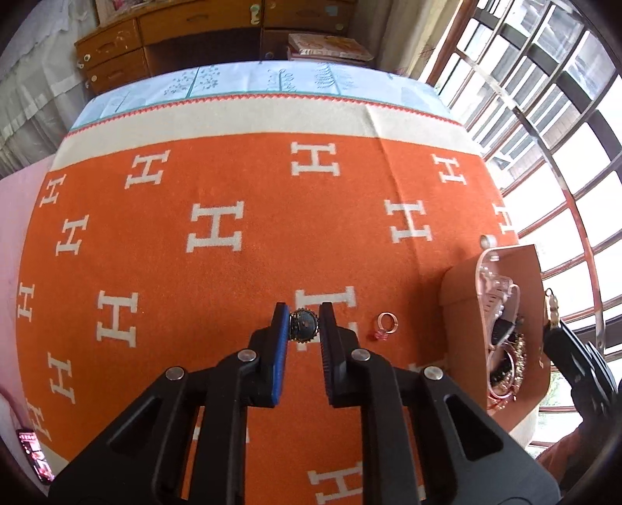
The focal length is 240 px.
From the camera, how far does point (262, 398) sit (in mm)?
64

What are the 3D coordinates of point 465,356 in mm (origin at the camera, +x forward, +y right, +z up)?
(146, 130, -91)

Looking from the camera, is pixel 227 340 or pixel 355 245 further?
pixel 355 245

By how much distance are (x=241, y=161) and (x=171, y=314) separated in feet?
0.493

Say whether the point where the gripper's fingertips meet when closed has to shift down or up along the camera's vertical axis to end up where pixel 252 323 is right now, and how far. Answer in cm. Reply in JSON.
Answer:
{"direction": "down", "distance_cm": 2.2}

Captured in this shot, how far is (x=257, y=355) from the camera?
78 millimetres

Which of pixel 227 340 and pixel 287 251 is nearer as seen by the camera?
pixel 227 340

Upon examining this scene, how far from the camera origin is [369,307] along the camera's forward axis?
0.177 m

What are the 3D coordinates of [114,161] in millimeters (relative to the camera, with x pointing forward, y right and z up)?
(199, -220, 96)

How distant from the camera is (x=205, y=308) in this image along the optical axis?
16.1 cm

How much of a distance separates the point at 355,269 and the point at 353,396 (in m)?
0.126

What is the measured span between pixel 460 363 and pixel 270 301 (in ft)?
0.550

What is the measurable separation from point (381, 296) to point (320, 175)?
0.122 m

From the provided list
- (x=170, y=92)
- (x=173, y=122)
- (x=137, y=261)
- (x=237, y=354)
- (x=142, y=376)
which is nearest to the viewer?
(x=237, y=354)

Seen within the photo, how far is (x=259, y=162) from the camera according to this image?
0.707 feet

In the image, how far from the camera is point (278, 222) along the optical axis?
194mm

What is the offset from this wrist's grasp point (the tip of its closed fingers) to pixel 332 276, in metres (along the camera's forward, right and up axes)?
(0.052, 0.022, 0.009)

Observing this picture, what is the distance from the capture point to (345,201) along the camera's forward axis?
21.0 centimetres

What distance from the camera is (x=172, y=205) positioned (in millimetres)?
188

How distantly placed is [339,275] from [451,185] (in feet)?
0.607

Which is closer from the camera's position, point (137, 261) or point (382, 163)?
point (137, 261)

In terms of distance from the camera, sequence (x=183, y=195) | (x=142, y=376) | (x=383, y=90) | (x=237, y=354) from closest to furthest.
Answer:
(x=237, y=354), (x=142, y=376), (x=183, y=195), (x=383, y=90)

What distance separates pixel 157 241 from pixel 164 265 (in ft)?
0.076

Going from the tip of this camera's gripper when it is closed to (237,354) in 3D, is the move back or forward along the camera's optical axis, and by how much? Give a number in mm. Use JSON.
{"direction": "back", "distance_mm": 53}

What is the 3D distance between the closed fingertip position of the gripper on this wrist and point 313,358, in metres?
0.055

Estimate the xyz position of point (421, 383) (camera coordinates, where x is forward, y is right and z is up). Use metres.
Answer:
(0.063, 0.039, -0.047)

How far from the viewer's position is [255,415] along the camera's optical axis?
13.6cm
